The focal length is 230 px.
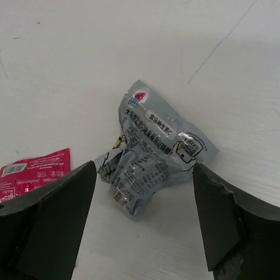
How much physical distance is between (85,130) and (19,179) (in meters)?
0.07

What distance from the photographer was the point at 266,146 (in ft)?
0.55

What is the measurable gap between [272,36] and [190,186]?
0.465ft

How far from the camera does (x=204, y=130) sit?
183 mm

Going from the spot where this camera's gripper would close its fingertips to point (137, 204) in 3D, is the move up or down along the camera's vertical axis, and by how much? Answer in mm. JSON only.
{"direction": "down", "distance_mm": 30}

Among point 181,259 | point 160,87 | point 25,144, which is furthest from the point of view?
point 25,144

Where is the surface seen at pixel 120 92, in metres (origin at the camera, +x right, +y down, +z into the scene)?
(-0.018, -0.044, 0.213)

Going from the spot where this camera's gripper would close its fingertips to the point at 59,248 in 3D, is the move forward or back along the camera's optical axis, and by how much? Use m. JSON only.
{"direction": "back", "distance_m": 0.053}

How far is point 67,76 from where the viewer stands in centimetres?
23.4

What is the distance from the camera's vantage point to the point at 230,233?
0.259ft

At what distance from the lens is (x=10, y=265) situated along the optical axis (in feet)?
0.22

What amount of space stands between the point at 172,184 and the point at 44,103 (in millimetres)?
152

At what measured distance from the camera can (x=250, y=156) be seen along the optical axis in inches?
6.68

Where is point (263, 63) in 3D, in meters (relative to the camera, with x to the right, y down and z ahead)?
(0.101, -0.063, 0.180)

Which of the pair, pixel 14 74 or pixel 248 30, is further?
pixel 14 74

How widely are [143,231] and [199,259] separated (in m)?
0.05

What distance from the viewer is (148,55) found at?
21.2 cm

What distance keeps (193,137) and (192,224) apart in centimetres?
6.6

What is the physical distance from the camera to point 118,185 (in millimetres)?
174

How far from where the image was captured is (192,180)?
0.585 ft

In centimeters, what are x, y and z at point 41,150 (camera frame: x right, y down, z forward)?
(-9.5, 1.0, 22.5)

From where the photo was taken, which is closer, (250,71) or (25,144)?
(250,71)

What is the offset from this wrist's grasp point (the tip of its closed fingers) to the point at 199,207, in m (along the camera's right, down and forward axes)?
(0.032, 0.021, -0.017)

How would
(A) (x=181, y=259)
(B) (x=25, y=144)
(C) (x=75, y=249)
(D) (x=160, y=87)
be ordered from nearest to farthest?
(C) (x=75, y=249)
(A) (x=181, y=259)
(D) (x=160, y=87)
(B) (x=25, y=144)

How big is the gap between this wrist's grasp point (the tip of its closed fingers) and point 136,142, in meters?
0.04

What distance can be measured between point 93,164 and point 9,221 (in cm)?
8.8

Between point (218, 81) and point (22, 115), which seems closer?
point (218, 81)
